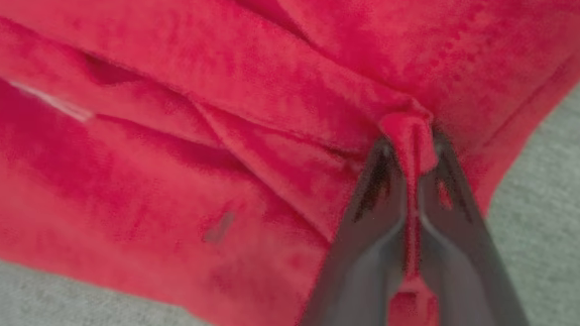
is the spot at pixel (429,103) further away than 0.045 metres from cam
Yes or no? yes
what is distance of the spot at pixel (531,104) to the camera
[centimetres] Depth: 9.3 centimetres.
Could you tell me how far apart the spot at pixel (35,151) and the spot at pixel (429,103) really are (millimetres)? Around 83 millimetres, point to point.
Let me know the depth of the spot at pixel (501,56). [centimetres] Approximately 9.0 centimetres.
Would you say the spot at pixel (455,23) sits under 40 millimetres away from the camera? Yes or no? no
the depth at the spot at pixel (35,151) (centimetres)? Estimated at 11.8 centimetres.
